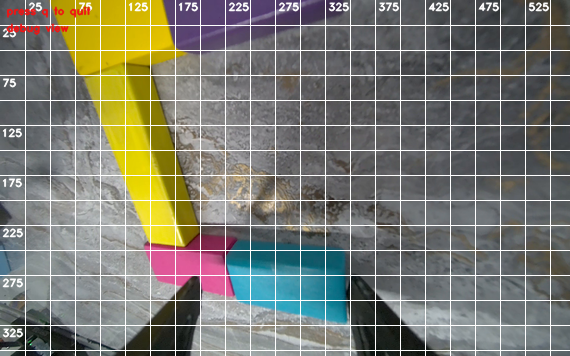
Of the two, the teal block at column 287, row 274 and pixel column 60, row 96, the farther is pixel column 60, row 96.
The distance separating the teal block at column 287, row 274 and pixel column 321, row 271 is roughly 0.016 m.
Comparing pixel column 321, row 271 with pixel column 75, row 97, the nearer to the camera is pixel column 321, row 271.
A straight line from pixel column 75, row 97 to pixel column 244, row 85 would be 0.118 m long.
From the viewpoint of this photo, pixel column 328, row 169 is 0.087 m away.
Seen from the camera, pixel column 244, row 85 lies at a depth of 0.088 m.
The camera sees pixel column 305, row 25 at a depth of 0.073 m.
